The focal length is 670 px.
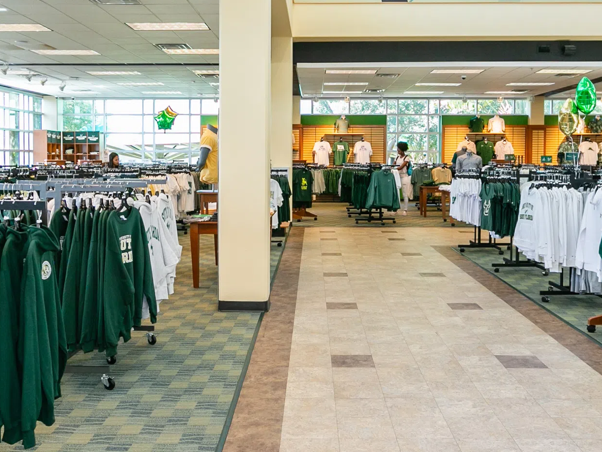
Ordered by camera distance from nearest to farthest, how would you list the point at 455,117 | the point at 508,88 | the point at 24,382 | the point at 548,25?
the point at 24,382
the point at 548,25
the point at 508,88
the point at 455,117

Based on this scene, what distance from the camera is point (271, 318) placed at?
632 cm

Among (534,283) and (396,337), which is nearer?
(396,337)

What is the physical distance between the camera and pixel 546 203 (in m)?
6.97

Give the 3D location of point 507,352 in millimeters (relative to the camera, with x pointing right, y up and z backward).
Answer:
(1563, -921, -5309)

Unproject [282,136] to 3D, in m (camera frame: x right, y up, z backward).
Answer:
(-0.36, 1.78, -12.94)

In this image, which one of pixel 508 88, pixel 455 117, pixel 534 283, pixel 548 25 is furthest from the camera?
pixel 455 117

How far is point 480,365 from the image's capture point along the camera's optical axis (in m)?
4.97

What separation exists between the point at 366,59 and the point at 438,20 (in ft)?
5.52

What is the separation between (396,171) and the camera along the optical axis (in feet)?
50.8

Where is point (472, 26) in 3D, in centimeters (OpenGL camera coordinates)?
(305, 355, -1165)

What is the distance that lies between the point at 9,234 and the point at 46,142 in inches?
630

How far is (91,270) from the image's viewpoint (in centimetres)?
427

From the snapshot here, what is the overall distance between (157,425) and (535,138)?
75.0 ft

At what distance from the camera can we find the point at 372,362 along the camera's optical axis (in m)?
5.02

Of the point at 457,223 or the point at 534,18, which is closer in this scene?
the point at 534,18

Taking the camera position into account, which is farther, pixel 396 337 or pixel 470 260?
pixel 470 260

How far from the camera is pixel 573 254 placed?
683 centimetres

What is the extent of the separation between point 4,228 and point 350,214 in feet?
46.8

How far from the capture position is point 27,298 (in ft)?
9.45

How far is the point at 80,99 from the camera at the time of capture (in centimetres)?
2805

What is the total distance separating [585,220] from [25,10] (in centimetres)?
820

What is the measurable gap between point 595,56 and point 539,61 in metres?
1.02
